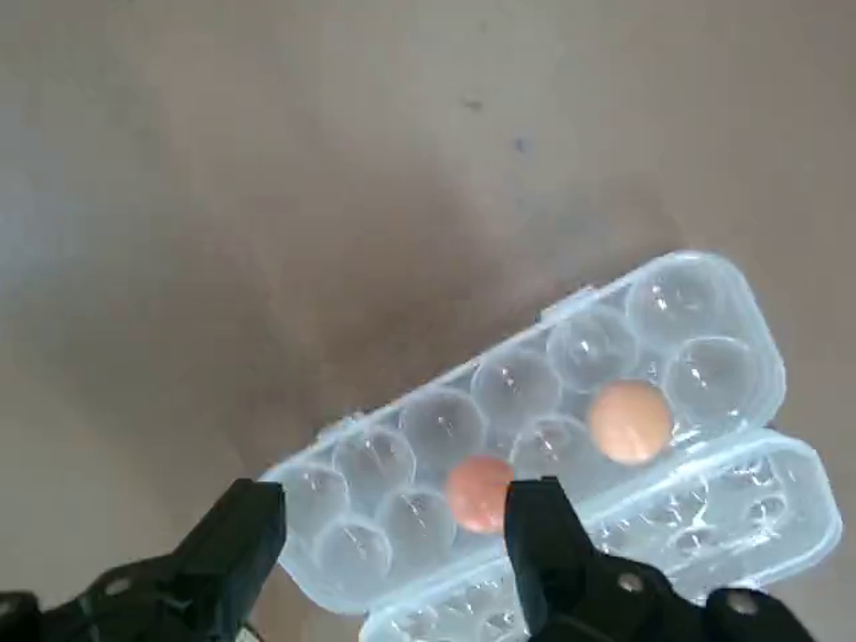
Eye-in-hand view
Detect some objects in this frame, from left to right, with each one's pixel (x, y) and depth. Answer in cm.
- clear plastic egg carton: [371, 519]; 32.3 cm
- brown egg: [476, 488]; 28.8 cm
- brown egg: [630, 423]; 27.1 cm
- clear plastic egg carton: [760, 510]; 32.1 cm

